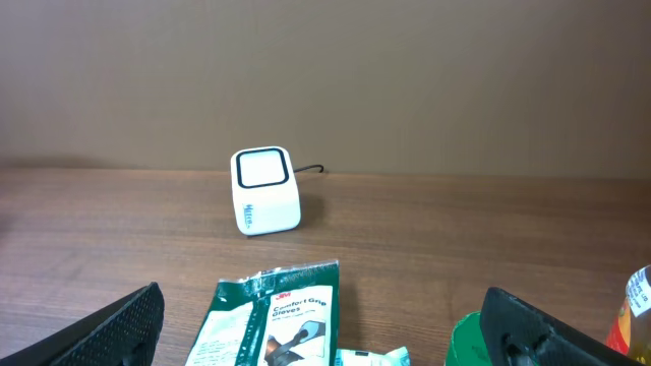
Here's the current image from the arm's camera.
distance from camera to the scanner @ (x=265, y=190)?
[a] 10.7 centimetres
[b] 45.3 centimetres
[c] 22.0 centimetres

[b]

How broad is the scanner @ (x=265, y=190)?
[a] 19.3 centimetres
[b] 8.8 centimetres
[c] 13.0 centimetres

[b]

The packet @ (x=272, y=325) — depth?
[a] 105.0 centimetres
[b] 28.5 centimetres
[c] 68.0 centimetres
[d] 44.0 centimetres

[b]

